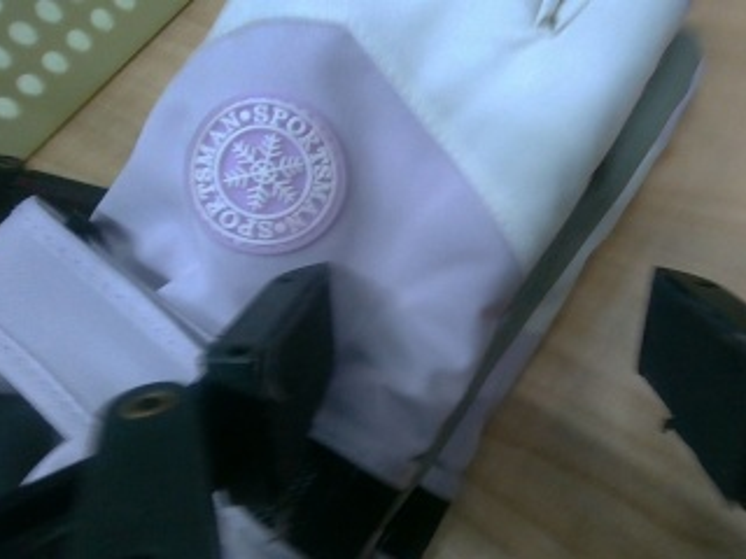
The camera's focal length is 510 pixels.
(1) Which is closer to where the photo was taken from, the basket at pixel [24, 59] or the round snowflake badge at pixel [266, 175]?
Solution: the round snowflake badge
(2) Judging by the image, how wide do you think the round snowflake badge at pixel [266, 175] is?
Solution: 0.033 m
